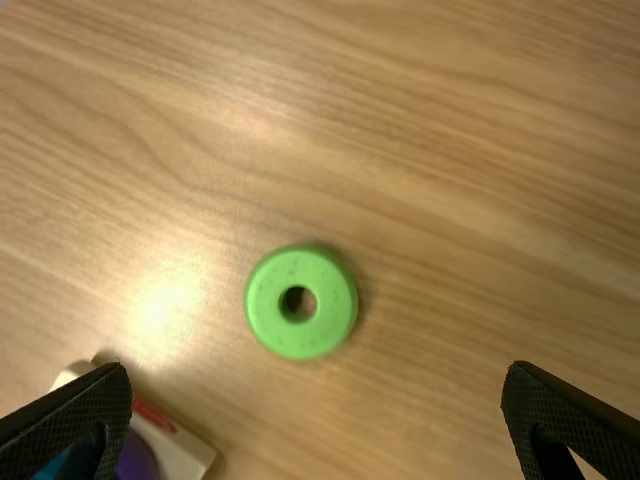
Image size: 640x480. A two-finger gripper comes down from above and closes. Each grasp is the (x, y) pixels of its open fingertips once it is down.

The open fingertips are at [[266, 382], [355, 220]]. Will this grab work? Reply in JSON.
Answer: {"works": true}

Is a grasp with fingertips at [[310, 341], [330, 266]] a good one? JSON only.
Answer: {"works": false, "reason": "too_narrow"}

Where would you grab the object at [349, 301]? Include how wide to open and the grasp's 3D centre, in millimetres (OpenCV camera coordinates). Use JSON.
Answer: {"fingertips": [[250, 242], [357, 354]], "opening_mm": 74, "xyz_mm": [-5, 27, 187]}

